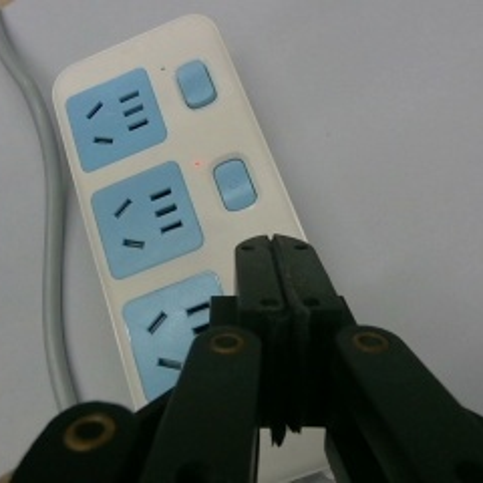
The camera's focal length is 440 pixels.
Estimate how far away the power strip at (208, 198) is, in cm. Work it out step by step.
Real size ≈ 7.0 cm
Opposite edges: (87, 231), (279, 179)
Size in pixels = sqrt((279 - 87)^2 + (231 - 179)^2) = 199 px
Distance = focal length * real size / size in pixels = 440 * 7.0 / 199 = 15.5 cm
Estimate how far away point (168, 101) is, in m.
0.16
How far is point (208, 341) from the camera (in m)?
0.07
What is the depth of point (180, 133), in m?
0.16
